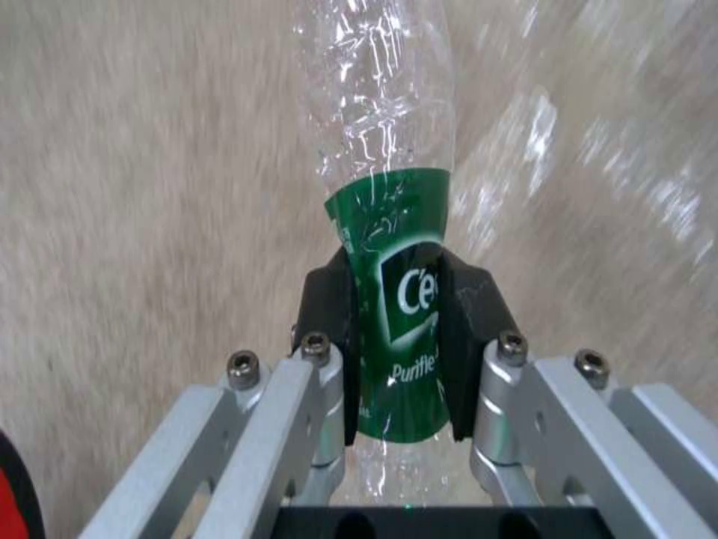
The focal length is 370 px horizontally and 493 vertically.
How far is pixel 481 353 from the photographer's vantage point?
89 mm

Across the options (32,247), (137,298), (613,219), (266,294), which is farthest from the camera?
(32,247)

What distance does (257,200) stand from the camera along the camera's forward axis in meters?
0.274

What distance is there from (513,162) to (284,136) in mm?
158

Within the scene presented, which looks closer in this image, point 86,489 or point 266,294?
point 266,294

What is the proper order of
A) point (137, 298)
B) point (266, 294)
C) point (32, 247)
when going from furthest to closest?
1. point (32, 247)
2. point (137, 298)
3. point (266, 294)

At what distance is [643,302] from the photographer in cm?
18.8

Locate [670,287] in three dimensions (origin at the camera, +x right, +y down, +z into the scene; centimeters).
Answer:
(15.7, 0.7, 18.5)

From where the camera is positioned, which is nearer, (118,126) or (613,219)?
(613,219)

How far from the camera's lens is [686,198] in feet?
0.603

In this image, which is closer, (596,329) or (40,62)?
(596,329)

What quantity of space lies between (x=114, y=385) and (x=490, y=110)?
0.345 metres

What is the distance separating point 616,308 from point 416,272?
14.6cm

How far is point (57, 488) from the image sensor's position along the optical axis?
33.7 centimetres

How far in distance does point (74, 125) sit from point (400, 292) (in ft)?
1.298

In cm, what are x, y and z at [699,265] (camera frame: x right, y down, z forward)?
(16.8, -0.2, 18.1)

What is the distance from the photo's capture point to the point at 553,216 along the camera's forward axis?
20.4 centimetres

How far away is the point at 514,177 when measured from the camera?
21.2cm

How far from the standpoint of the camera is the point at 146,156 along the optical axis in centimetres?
31.7

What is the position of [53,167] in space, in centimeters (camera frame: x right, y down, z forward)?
(-30.6, -7.6, 36.1)

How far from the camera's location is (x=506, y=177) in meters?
0.214

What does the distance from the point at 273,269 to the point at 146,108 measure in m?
0.172

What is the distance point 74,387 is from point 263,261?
0.223 meters
